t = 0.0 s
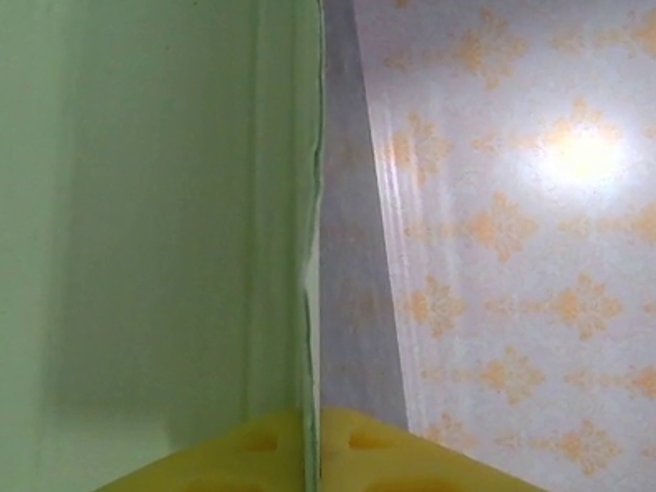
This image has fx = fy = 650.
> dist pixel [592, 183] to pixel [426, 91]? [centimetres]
14.5
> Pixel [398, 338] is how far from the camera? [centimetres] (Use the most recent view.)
59.7
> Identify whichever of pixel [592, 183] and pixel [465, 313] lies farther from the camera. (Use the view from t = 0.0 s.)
pixel [465, 313]
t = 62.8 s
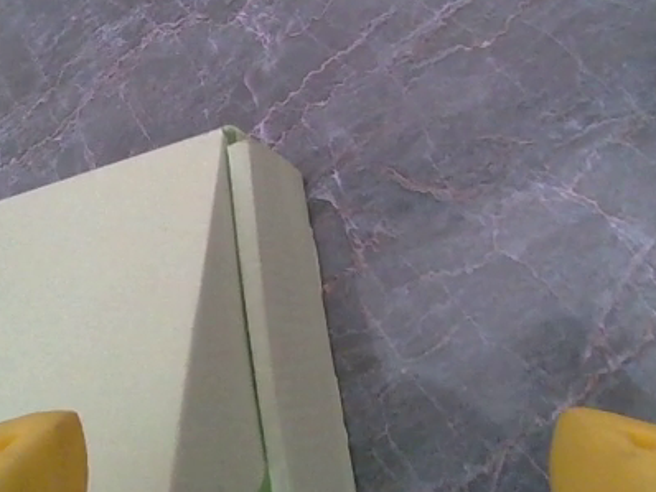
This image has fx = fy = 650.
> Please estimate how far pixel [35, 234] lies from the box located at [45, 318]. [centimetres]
2.9
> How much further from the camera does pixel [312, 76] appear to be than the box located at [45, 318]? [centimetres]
5.5
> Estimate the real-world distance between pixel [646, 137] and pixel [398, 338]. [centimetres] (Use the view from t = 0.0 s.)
26.8
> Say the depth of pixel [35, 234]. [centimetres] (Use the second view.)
17.0
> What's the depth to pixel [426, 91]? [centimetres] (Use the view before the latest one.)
49.7
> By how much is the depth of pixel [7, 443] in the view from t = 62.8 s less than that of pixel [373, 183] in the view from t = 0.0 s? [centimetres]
44.4
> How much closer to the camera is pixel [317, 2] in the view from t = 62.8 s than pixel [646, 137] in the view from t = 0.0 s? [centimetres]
25.3
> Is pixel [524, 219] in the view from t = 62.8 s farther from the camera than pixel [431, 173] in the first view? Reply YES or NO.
NO.
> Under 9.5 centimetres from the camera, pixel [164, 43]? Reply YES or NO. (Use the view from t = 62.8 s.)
NO.
